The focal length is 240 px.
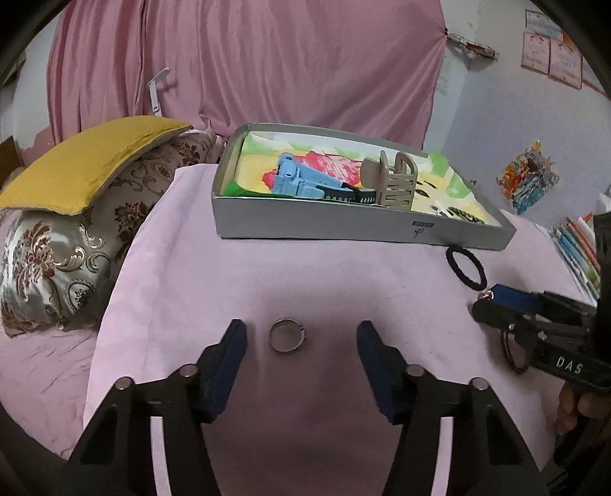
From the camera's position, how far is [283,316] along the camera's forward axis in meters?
0.13

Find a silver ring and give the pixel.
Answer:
[287, 336]

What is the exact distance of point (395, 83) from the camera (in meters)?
0.91

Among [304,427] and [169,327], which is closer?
[304,427]

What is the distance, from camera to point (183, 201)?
0.645 feet

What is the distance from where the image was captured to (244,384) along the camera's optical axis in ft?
0.34

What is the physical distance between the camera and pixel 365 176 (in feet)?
0.69

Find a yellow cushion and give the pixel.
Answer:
(76, 179)

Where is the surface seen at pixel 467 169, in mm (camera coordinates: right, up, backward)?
(984, 569, -1051)

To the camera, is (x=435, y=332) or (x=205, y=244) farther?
(x=205, y=244)

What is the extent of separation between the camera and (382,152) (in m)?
0.18

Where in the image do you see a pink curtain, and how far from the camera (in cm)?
(267, 65), 84.6 cm

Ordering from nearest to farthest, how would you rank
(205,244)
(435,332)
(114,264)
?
(435,332) < (205,244) < (114,264)

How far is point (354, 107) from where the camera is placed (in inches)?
40.58

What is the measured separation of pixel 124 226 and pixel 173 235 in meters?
0.33

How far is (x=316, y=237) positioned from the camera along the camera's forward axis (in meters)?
0.18

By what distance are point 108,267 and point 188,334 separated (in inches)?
14.34

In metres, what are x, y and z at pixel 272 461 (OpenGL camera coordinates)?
(-0.013, -0.088, -0.078)

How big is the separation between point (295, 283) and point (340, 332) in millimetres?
43
